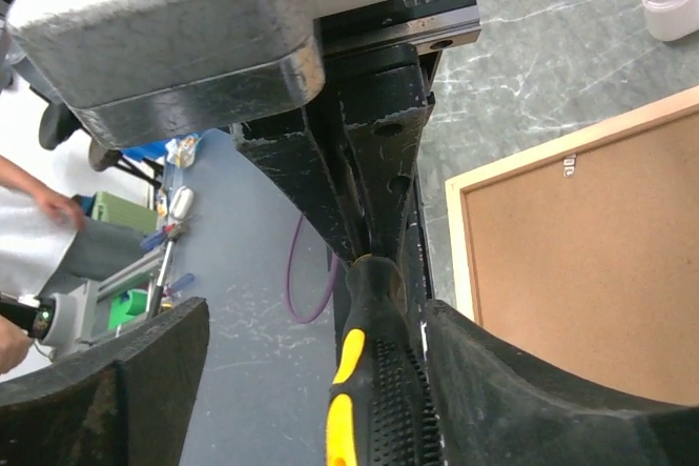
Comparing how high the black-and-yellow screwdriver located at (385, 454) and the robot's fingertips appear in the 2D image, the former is lower.
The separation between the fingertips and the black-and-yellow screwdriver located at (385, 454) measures 5.6 cm.
